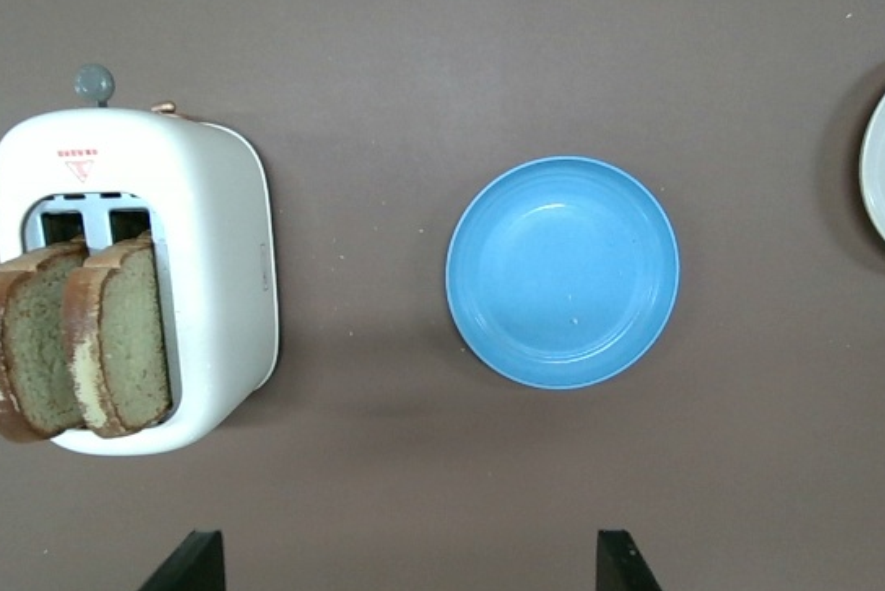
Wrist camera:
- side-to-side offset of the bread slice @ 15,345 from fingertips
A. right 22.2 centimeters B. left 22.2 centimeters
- B. left 22.2 centimeters
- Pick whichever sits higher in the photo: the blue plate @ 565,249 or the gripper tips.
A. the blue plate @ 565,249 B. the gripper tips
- A. the blue plate @ 565,249
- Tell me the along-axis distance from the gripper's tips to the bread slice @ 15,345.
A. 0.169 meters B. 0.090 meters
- A. 0.169 meters
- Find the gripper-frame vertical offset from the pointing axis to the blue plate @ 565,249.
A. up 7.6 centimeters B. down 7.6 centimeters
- A. up 7.6 centimeters
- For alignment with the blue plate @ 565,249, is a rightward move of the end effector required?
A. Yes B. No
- A. Yes
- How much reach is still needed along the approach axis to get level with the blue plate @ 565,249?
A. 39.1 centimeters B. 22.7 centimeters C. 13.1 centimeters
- A. 39.1 centimeters
